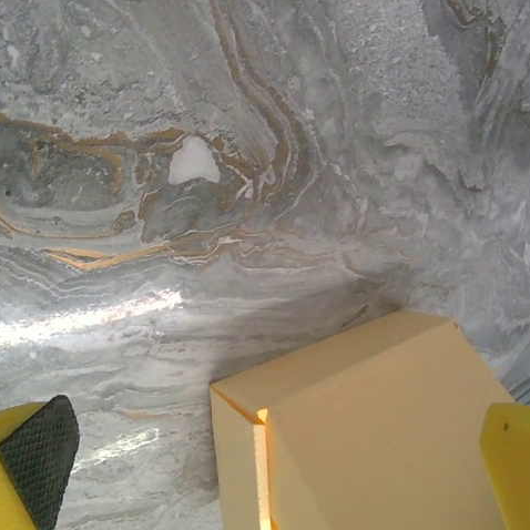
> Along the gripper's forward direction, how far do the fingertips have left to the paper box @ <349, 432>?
The paper box @ <349, 432>: 7.2 cm.
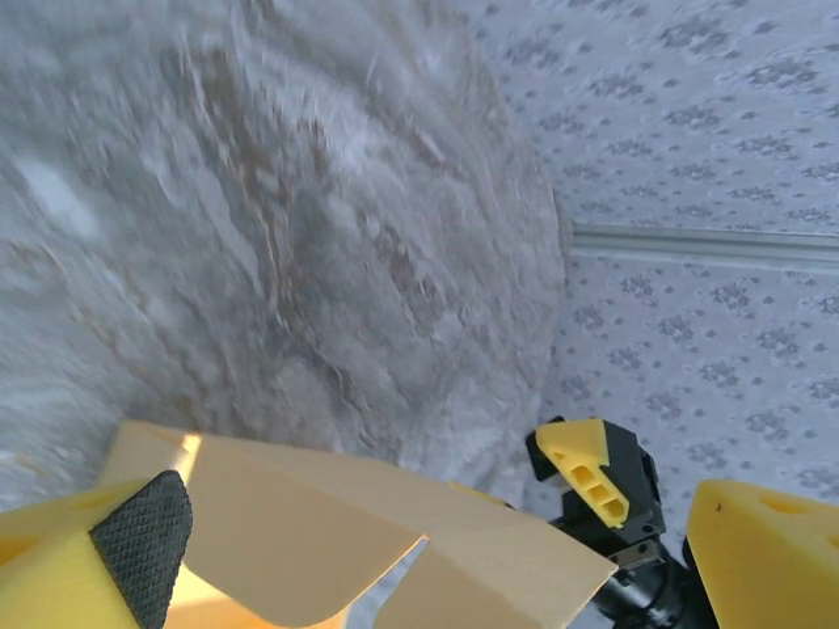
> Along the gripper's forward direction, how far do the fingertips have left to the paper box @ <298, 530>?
The paper box @ <298, 530>: 4.3 cm.
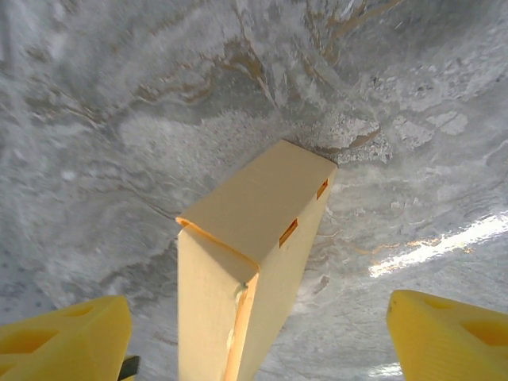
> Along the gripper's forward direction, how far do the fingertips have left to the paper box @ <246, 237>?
The paper box @ <246, 237>: 3.8 cm.
